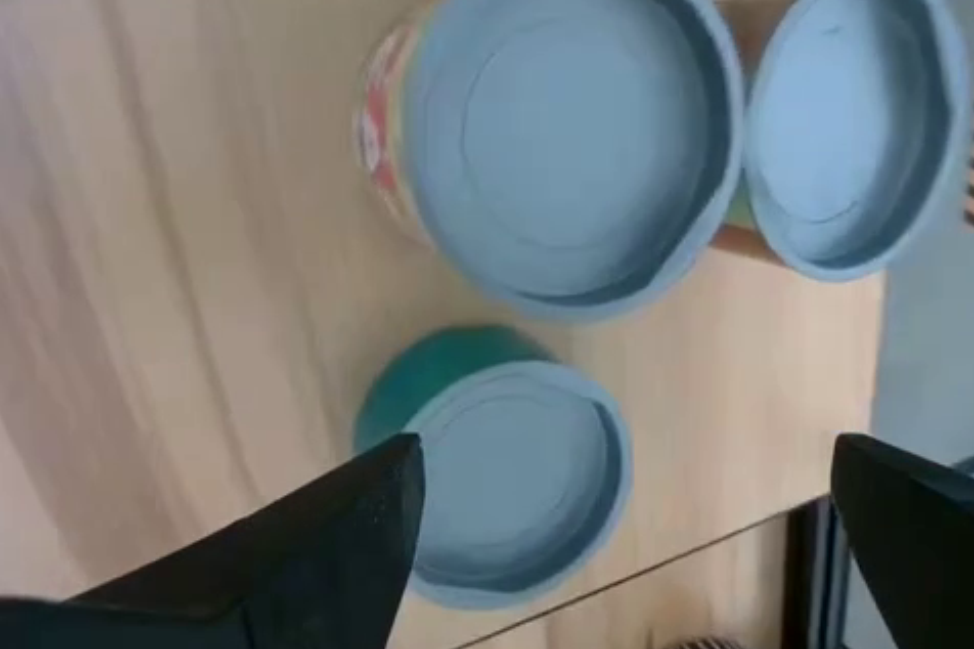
> Lateral offset direction of the small teal can relative to the TCP: left or right?
left
> Along the line the hand is pointing, how far ahead of the fingertips does the small teal can lie?
4.6 centimeters
